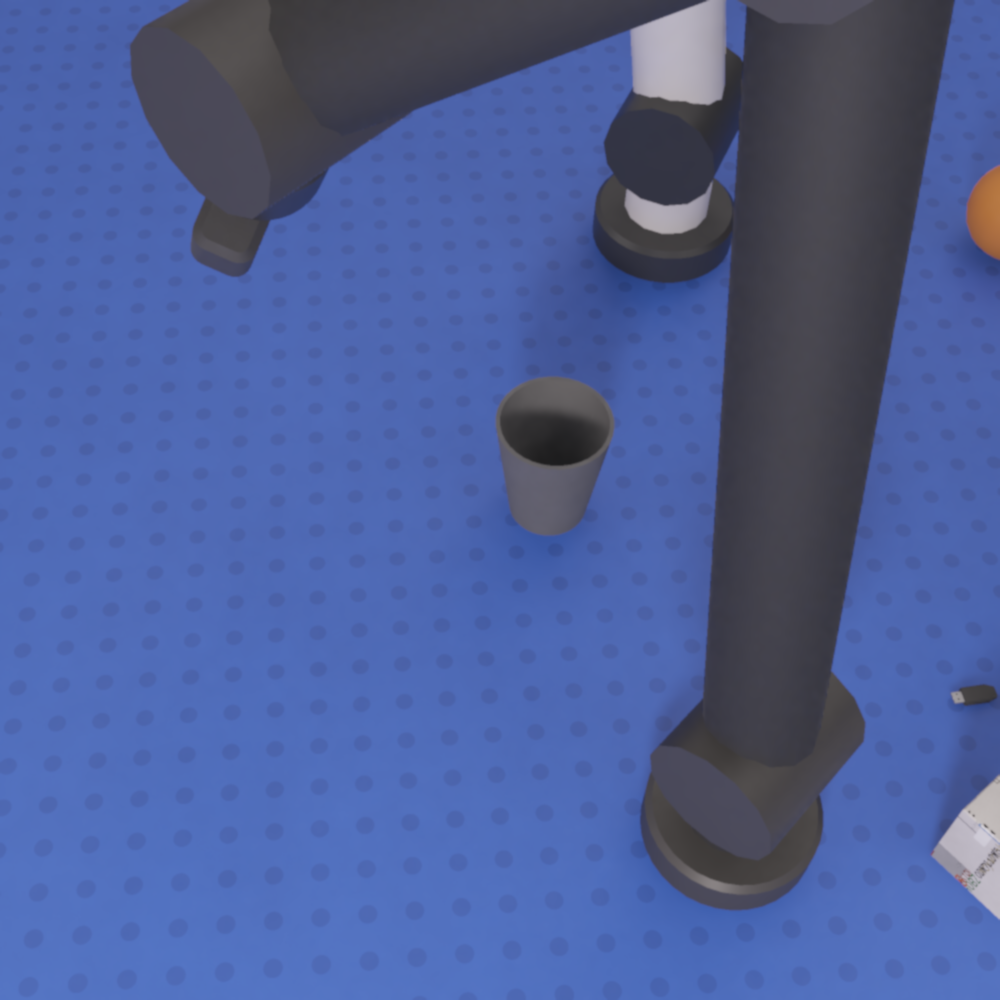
**Please determine how far apart pixel 184,149 and the plug located at 974,695 are. (in cm)**
62.5

**Need depth of the plug located at 974,695 from the camera. (in cm)**
92.3

**The cup located at 552,438 — depth? (in cm)**
99.7

**Is the separation between pixel 184,149 and the camera under 32 cm?**
Nope.

**Guess how far pixel 483,54 is from the lens. (in cm)**
48.1

**Figure out whether pixel 734,281 or pixel 895,542 is nearer the camera.**
pixel 734,281

**What depth would a depth sensor at the camera report for pixel 547,480? (in cm)**
92.6

